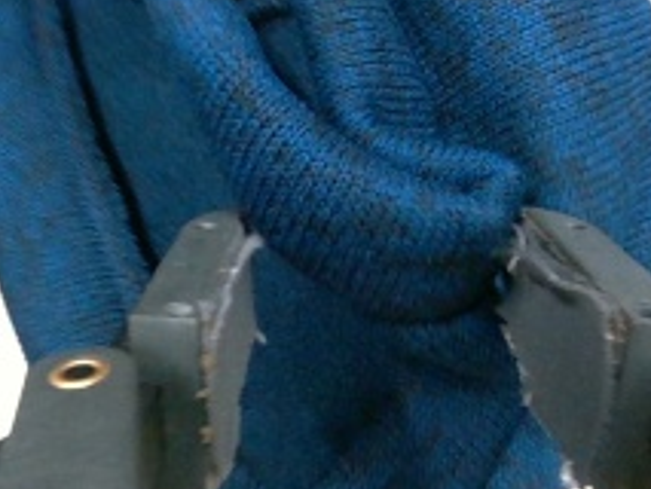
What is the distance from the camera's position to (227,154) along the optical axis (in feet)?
0.34

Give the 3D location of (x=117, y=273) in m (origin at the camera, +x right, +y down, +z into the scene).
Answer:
(-0.041, 0.006, 0.131)

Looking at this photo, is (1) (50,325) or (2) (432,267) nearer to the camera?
(2) (432,267)

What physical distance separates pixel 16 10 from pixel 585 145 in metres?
0.14

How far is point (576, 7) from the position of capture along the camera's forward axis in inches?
5.05

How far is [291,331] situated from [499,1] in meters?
0.07

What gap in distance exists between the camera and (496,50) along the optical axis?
116mm

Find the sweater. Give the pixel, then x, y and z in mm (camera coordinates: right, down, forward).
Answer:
(368,84), at (7, -27, 112)

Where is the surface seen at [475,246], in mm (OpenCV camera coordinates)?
(22, 0, 98)

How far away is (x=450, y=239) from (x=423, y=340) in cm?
2.2

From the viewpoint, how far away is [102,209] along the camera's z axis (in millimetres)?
141

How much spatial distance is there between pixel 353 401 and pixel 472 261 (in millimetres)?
36

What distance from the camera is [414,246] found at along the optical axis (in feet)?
0.32

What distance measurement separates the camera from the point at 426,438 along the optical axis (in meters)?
0.11

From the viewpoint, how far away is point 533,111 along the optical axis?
113 mm

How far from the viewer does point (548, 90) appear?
115 millimetres

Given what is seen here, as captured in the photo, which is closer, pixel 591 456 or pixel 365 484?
pixel 591 456

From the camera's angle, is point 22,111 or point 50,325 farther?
point 22,111
